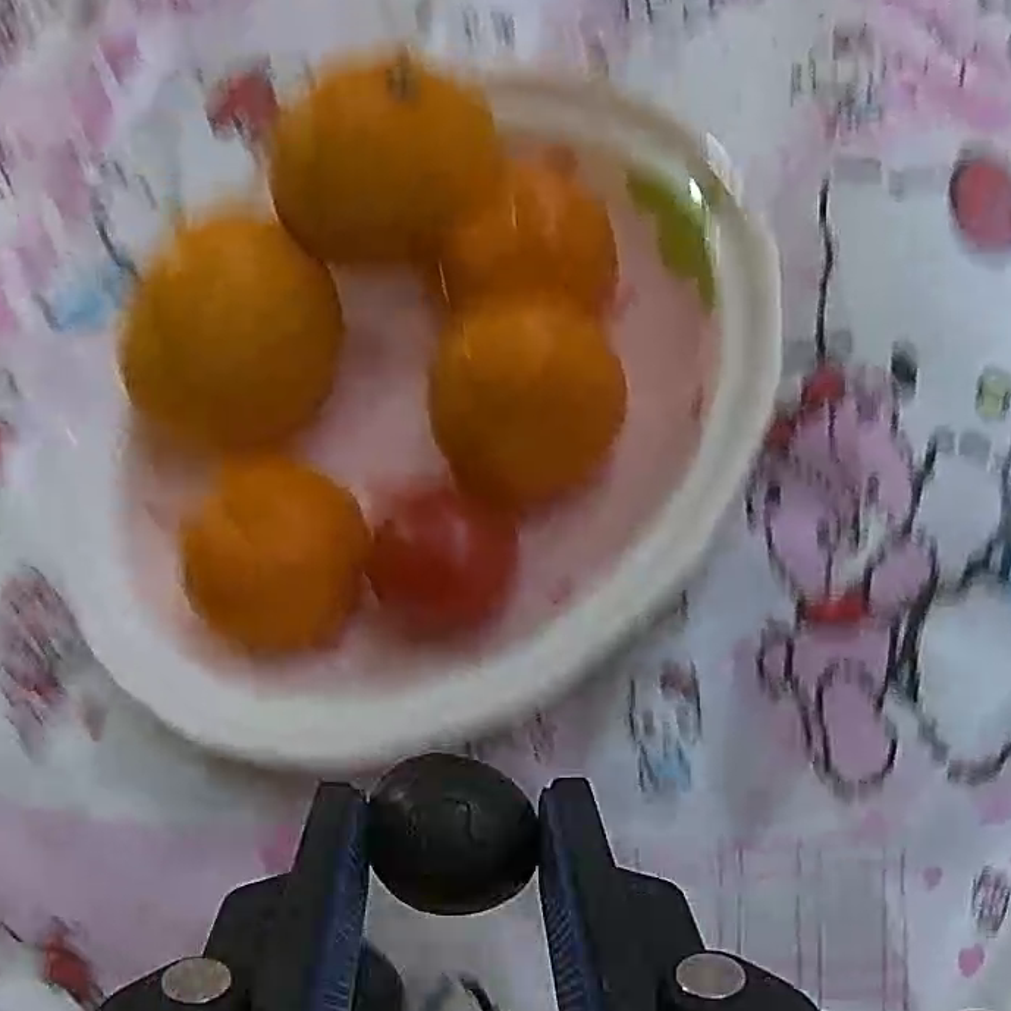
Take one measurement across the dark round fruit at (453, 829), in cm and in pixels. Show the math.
Actual size: about 2.2 cm
Edge pixels: (453, 756), (453, 916)
Size in pixels = 916 - 756 = 160 px
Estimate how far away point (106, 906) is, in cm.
21.4
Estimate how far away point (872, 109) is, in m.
0.18
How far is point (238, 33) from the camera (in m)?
0.32
